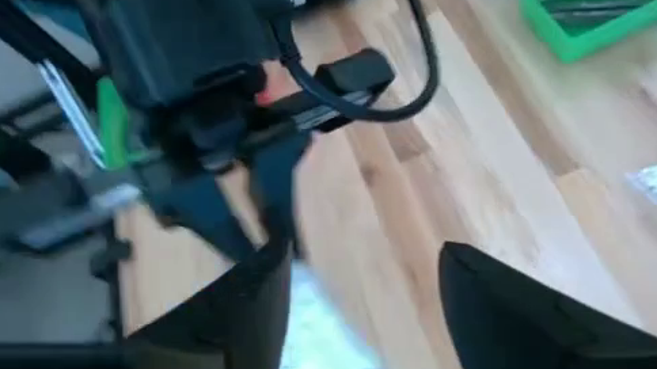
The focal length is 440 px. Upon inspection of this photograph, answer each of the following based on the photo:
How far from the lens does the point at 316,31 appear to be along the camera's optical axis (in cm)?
61.2

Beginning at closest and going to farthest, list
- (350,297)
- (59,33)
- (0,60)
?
(350,297), (59,33), (0,60)

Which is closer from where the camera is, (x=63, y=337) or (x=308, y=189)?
(x=308, y=189)

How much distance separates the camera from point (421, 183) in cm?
48.0

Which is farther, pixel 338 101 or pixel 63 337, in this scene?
pixel 63 337

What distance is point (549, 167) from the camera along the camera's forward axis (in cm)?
44.9

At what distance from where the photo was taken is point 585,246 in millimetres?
410

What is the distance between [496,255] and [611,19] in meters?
0.29

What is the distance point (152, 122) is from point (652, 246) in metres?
0.43

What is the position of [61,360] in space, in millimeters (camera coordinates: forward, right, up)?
(35, -21, -14)

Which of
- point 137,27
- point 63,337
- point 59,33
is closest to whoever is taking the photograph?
point 137,27

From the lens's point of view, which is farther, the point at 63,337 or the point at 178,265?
the point at 63,337

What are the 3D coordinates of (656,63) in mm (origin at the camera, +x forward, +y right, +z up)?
(461, 345, 128)

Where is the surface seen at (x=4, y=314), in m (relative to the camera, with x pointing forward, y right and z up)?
(1.547, -1.154, -0.462)

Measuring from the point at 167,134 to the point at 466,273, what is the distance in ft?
0.47

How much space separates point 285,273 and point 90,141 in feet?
1.96

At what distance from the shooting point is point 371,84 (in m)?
0.21

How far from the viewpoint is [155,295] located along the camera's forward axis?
51.2 centimetres

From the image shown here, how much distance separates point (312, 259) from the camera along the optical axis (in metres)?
0.48

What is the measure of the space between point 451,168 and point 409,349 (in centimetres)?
19.2

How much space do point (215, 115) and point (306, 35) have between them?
1.532ft

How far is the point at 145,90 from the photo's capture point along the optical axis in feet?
0.55

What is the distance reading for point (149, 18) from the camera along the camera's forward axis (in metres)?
0.17
